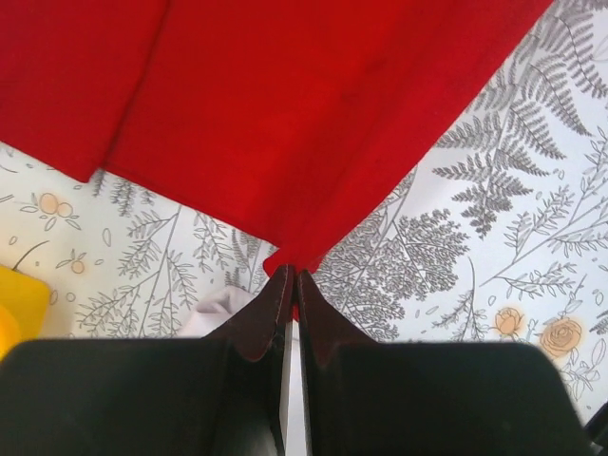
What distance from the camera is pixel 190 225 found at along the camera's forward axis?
0.744 ft

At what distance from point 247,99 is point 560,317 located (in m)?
0.244

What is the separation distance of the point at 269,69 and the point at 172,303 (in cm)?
15.5

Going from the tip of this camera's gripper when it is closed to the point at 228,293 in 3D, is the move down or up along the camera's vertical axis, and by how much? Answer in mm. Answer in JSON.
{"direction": "down", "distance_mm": 20}

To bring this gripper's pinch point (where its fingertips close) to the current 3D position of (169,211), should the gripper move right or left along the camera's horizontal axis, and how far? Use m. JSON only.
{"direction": "left", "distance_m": 0.075}

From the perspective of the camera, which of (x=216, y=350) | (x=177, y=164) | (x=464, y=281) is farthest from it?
(x=464, y=281)

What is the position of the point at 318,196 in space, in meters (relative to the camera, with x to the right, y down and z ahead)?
(0.013, -0.021, 0.219)

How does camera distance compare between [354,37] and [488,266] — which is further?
[488,266]

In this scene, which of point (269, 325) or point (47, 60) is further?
point (47, 60)

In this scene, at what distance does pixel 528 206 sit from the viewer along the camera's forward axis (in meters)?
0.224

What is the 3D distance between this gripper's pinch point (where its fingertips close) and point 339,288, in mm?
95

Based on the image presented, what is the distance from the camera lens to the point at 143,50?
197 mm

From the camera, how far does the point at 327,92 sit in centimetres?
20.4

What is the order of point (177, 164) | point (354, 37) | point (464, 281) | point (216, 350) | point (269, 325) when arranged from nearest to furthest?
point (216, 350)
point (269, 325)
point (354, 37)
point (177, 164)
point (464, 281)

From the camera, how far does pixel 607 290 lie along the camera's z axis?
23.9 centimetres

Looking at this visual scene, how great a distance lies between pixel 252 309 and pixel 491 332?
21.1 cm

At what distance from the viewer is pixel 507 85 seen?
20.5 cm

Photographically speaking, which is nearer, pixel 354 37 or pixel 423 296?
pixel 354 37

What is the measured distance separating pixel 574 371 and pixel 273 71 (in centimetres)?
28.1

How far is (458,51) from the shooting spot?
171 millimetres

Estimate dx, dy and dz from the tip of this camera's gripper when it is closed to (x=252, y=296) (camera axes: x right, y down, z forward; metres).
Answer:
(-0.026, 0.023, 0.082)

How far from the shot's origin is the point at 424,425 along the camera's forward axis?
29mm

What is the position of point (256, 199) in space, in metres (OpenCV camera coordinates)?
(-0.024, -0.019, 0.222)

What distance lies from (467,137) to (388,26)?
7.6 centimetres

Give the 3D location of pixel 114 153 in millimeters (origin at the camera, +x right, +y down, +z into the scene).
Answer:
(-104, -45, 212)

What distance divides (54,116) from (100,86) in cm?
3.1

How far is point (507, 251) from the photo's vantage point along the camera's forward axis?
231 millimetres
